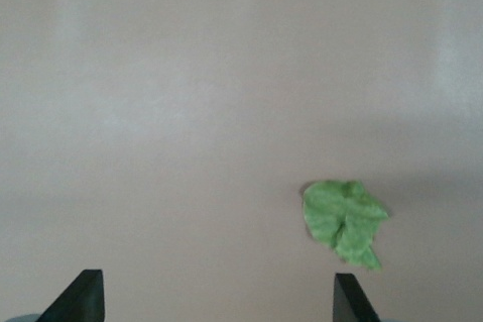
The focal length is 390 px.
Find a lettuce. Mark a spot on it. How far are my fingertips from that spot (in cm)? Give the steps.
Where the fingertips would meet: at (219, 292), depth ≈ 16.4 cm
Lettuce: at (344, 220), depth ≈ 52.2 cm
Forward = object depth − fingertip depth = 52.2 − 16.4 = 35.8 cm
Right of the fingertips ≈ 14.4 cm
Down from the fingertips ≈ 3.9 cm
Total distance = √(forward² + right² + down²) = √(35.8² + 14.4² + 3.9²) = 38.8 cm
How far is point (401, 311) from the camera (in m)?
0.54
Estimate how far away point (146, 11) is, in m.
0.53
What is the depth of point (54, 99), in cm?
54.7
